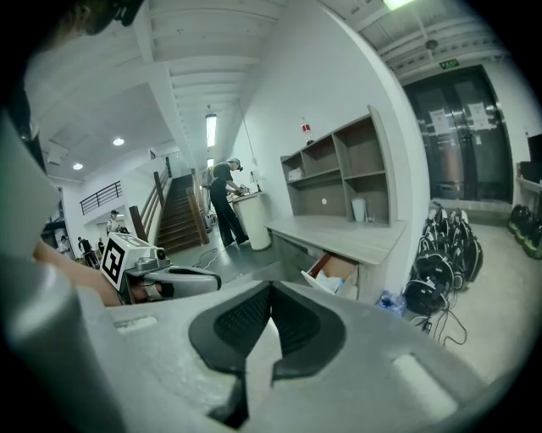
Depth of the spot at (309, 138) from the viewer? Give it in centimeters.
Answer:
About 85 cm
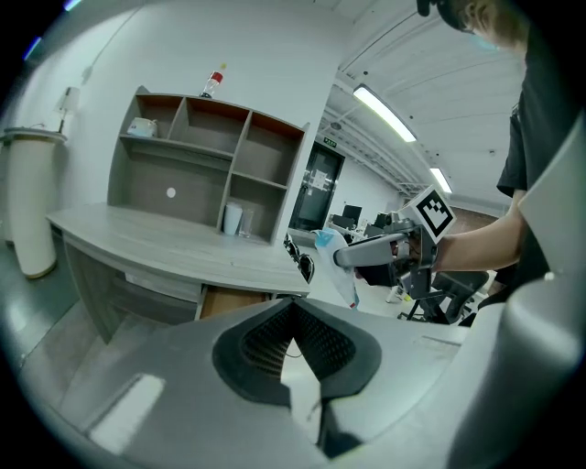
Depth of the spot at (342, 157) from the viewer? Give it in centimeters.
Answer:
About 352 cm
